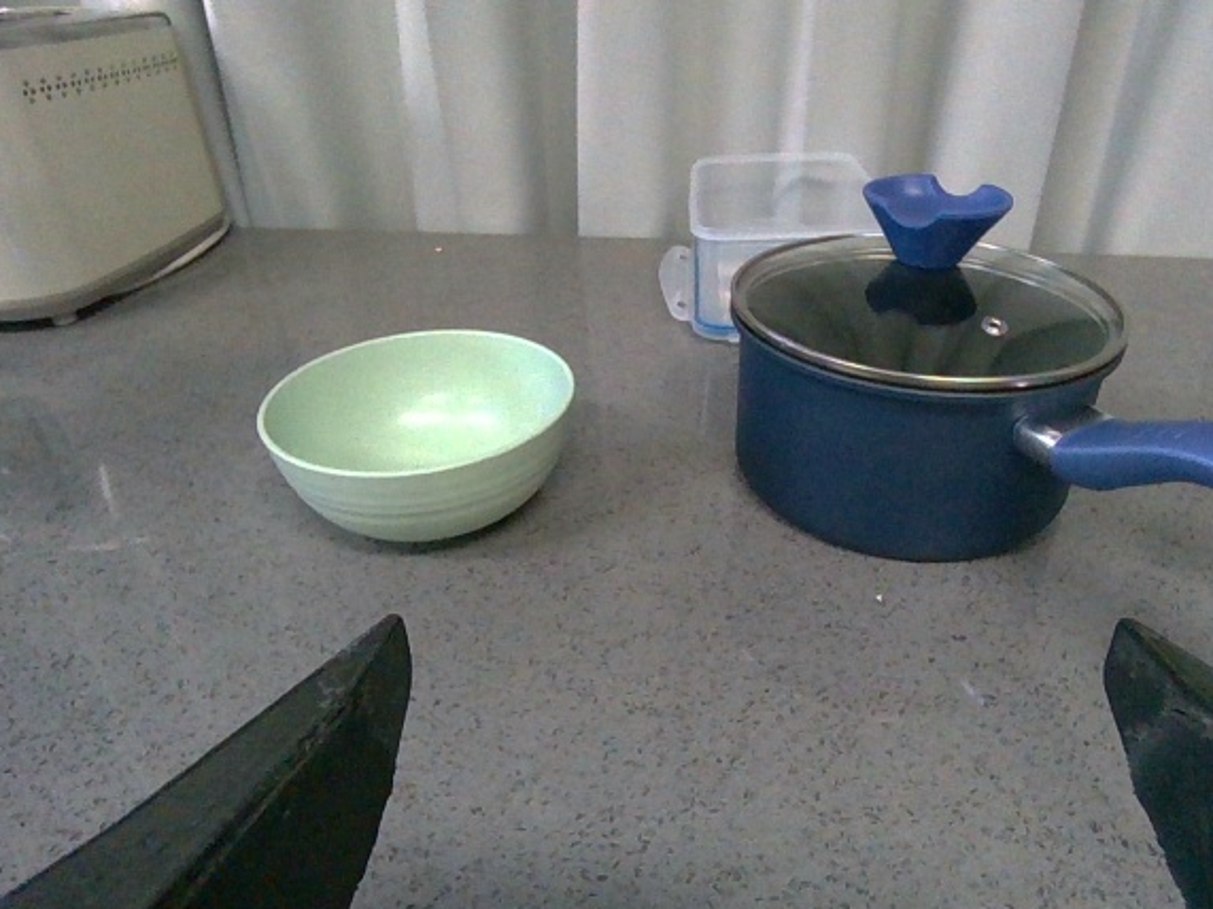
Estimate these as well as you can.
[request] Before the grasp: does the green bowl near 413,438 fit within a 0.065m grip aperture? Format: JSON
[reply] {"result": false}
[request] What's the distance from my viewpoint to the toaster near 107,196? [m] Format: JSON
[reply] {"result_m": 0.596}
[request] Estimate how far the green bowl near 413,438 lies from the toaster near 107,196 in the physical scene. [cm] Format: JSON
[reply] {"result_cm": 36.7}
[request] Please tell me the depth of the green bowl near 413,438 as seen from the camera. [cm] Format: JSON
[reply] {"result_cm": 42.3}
